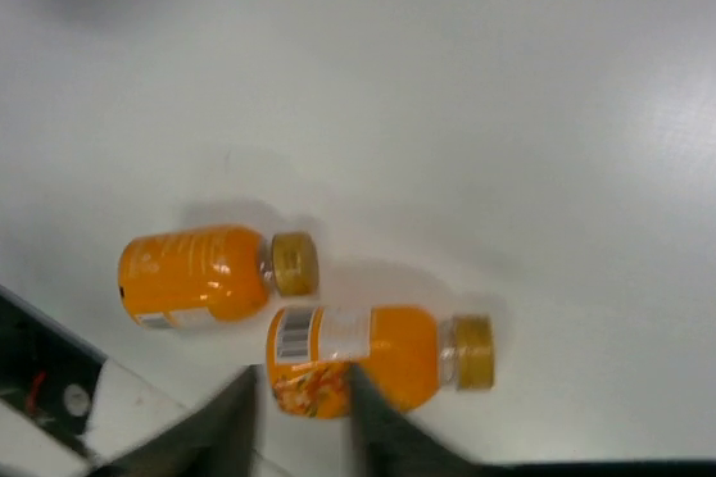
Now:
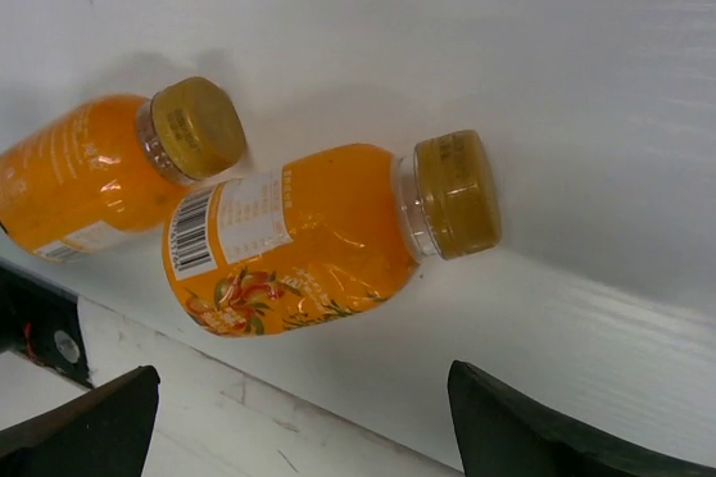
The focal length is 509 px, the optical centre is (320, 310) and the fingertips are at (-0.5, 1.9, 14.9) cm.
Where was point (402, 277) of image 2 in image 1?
[429, 395]
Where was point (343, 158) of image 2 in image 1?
[411, 313]
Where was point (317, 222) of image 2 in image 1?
[388, 349]
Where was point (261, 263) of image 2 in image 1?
[339, 366]
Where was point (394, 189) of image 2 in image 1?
[437, 339]
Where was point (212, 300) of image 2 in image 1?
[296, 383]
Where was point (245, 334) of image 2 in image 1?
[302, 414]
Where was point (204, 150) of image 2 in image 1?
[300, 280]
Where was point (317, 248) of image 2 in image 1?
[383, 365]
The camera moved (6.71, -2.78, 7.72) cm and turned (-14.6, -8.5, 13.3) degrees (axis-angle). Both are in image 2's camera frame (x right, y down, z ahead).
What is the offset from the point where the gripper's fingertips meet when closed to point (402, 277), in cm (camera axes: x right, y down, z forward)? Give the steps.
Same point in image 1: (429, 395)
Lens distortion: small
Corrected for the turn = (429, 395) rotated by (14.6, 8.5, -13.3) degrees = (513, 229)
Parallax in x = 513 − 402 = 111 px
Pixels from centre = 513 − 320 = 193 px
Depth = (focal length × move right − pixels from centre × move ahead) / parallax = (509 × 6.71 − 193 × 7.72) / 111 = (3415.39 − 1489.96) / 111 = 1925.43 / 111 = 17.3 cm
Right of the camera = (x − centre x) × depth / focal length = (402 − 320) × 17.3 / 509 = 2.8 cm
Down from the camera = (y − centre y) × depth / focal length = (277 − 310) × 17.3 / 509 = -1.1 cm
Offset = (right, down, depth) − fingertips = (2.8, -1.1, 17.3) − (-0.5, 1.9, 14.9) = (3.3, -3.0, 2.4) cm
Between the fingers? no
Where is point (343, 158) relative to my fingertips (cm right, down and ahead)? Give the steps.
Same point in image 1: (411, 313)
Lens distortion: small
Corrected for the turn = (411, 313) rotated by (14.6, 8.5, -13.3) degrees = (479, 147)
Parallax in x = 479 − 343 = 136 px
Pixels from centre = 479 − 320 = 159 px
Depth = (focal length × move right − pixels from centre × move ahead) / parallax = (509 × 6.71 − 159 × 7.72) / 136 = (3415.39 − 1227.48) / 136 = 2187.91 / 136 = 16.1 cm
Right of the camera = (x − centre x) × depth / focal length = (343 − 320) × 16.1 / 509 = 0.7 cm
Down from the camera = (y − centre y) × depth / focal length = (158 − 310) × 16.1 / 509 = -4.8 cm
Offset = (right, down, depth) − fingertips = (0.7, -4.8, 16.1) − (-0.5, 1.9, 14.9) = (1.2, -6.7, 1.2) cm
Between the fingers? no
